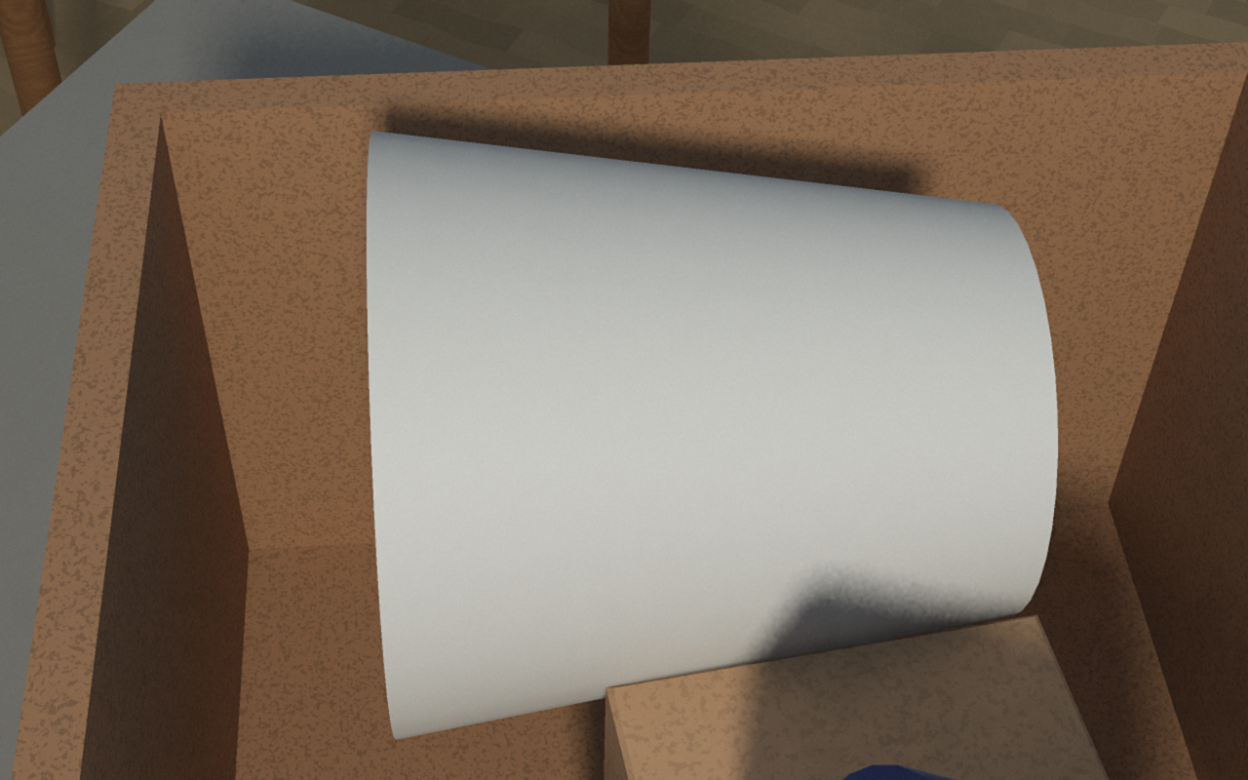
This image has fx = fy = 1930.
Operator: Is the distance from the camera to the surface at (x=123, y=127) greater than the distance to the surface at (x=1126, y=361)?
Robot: No
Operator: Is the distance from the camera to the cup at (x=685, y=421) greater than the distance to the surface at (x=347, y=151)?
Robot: No
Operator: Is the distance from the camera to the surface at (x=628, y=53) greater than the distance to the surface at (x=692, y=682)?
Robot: Yes
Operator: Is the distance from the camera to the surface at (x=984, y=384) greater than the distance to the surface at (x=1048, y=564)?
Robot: No
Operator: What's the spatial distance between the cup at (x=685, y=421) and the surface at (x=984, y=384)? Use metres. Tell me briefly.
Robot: I get 0.042 metres.
